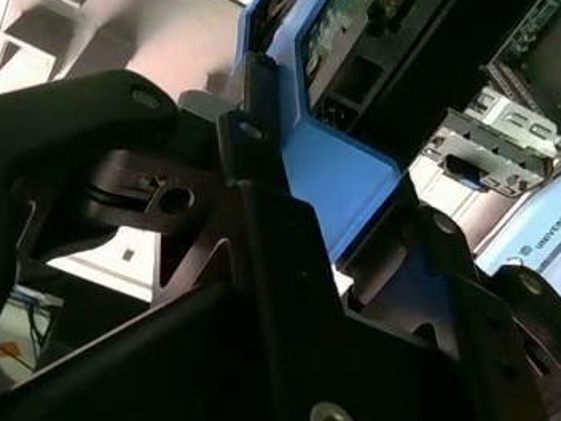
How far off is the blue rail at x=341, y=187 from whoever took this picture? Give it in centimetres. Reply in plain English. Approximately 13.3 cm.
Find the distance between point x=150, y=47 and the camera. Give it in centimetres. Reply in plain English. Looks like 45.2 cm.
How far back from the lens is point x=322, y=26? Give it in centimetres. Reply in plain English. Its depth is about 15.3 cm.
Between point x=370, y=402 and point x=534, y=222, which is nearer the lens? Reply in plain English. point x=370, y=402
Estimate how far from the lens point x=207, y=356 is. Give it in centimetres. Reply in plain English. About 7.7 cm.
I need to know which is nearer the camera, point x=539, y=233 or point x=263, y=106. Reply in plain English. Point x=263, y=106, by the look of it.
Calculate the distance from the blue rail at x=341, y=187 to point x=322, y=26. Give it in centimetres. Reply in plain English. ~4.5 cm
